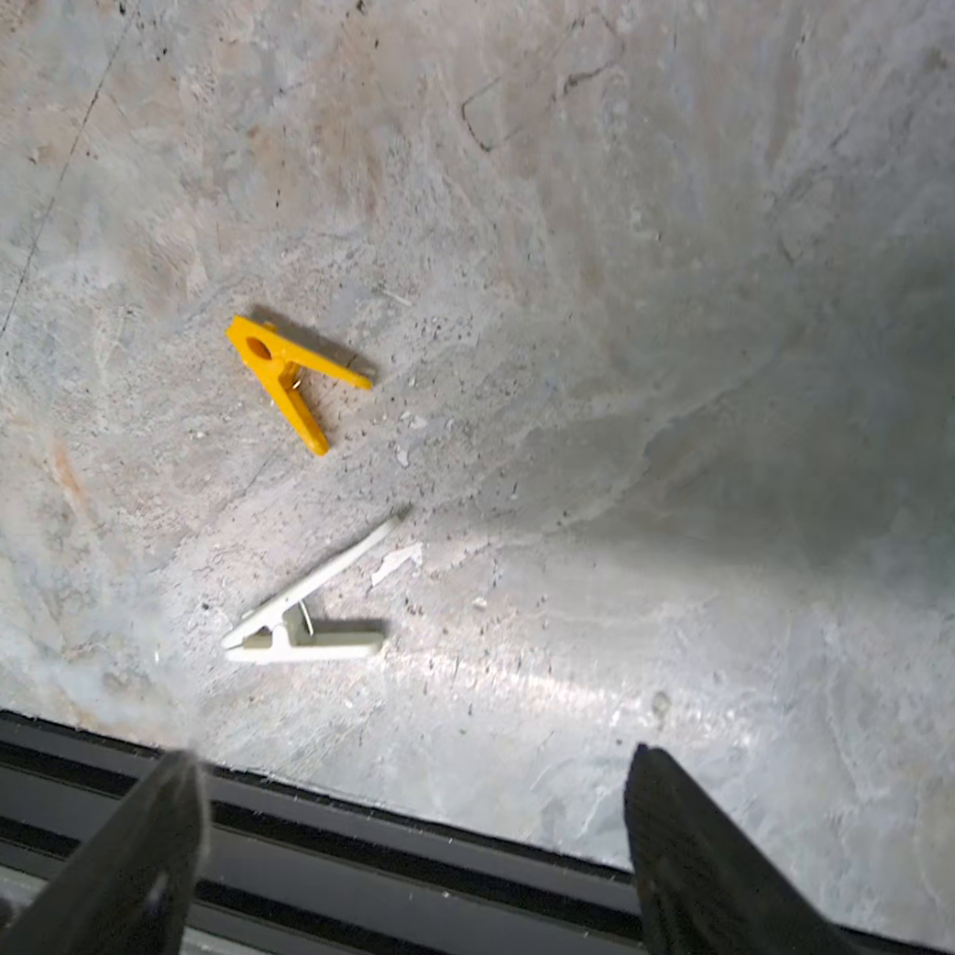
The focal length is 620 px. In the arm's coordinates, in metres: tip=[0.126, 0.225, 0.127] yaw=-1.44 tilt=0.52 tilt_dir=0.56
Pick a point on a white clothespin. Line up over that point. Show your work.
White clothespin: at (268, 636)
Going straight down, the gripper lands at: (487, 591)
Error right in the picture: about -0.079 m
Error up in the picture: about -0.019 m
Picture right, in the arm's axes = (cos(yaw), sin(yaw)) = (cos(-1.44), sin(-1.44)) = (0.130, -0.991)
Picture up, in the arm's axes = (-sin(yaw), cos(yaw)) = (0.991, 0.130)
Move = error right * picture right + error up * picture up = -0.079 * (0.130, -0.991) + (-0.019) * (0.991, 0.130) = (-0.029, 0.076) m
Goal = tip + move = (0.126, 0.225) + (-0.029, 0.076) = (0.097, 0.301) m
Distance to move = sqrt((-0.029)^2 + 0.076^2) = 0.081 m
Lined up already (within 0.02 m)? 0.081 >= 0.02, so no
